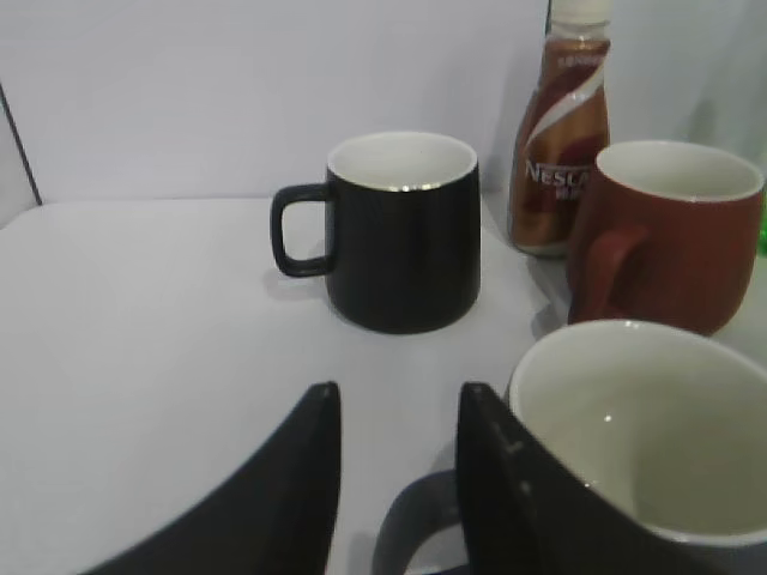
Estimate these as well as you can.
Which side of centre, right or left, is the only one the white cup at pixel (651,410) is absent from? Left
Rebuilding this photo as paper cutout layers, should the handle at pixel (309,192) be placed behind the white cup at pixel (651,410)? Yes
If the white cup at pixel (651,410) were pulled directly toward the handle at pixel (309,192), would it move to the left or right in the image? Left
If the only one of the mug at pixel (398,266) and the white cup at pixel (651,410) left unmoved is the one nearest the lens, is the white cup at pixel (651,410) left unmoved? Yes
